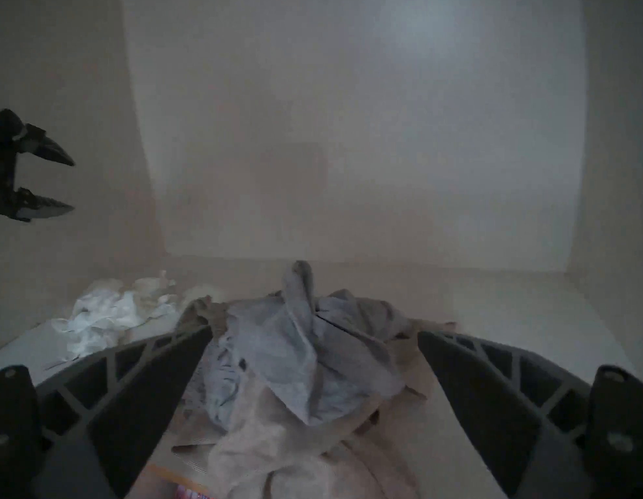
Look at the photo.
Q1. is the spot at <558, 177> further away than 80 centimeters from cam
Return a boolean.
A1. false

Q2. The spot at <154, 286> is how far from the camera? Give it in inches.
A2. The depth is 21.9 inches.

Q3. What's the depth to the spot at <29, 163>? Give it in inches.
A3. Its depth is about 20.0 inches.

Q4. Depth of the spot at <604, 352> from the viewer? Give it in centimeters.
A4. About 35.6 centimeters from the camera.

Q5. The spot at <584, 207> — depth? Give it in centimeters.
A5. I'd say 49.8 centimeters.

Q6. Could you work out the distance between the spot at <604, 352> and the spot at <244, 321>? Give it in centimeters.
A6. Somewhere around 45.1 centimeters.

